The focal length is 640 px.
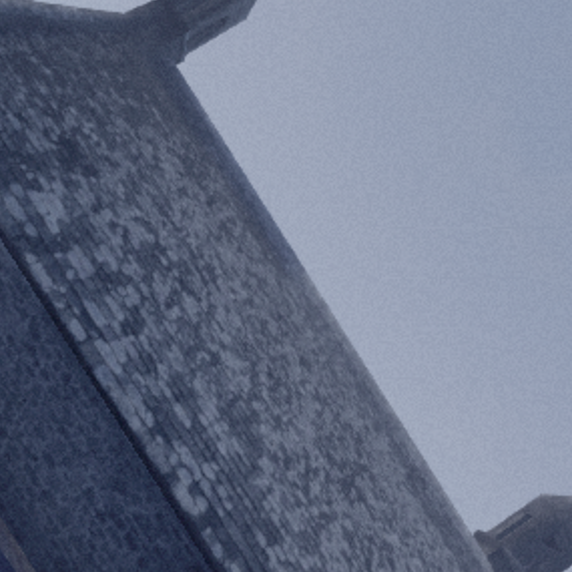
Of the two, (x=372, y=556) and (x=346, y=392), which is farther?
(x=346, y=392)

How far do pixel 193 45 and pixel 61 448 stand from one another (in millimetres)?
13358

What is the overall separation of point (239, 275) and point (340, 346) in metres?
4.32

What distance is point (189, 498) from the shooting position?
1175 centimetres

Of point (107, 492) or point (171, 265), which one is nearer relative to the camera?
point (107, 492)

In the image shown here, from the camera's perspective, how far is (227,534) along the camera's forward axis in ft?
39.7

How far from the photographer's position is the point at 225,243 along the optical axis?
16.7 m

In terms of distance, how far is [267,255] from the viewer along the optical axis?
59.9 ft

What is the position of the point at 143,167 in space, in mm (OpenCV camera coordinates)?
(-3543, -2874, 15421)

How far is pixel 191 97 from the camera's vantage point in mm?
18904

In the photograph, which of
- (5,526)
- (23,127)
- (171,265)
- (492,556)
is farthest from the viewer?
(492,556)

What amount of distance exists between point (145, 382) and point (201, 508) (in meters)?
2.63

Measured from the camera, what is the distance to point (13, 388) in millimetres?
11152

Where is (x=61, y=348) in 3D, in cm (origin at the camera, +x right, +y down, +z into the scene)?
(-422, 116, 1142)

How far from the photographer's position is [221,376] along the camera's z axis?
1413 centimetres

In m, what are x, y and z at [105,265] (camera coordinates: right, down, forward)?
(-3.77, -0.41, 12.85)

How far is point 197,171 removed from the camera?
680 inches

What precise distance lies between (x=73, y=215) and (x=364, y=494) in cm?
995

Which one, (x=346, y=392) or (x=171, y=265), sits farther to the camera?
(x=346, y=392)

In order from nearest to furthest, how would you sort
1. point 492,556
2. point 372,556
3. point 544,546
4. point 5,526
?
point 5,526 < point 372,556 < point 492,556 < point 544,546

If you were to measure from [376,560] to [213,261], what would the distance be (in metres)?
8.18

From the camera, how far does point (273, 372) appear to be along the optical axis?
51.6ft

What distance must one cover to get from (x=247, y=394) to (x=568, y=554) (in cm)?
1239
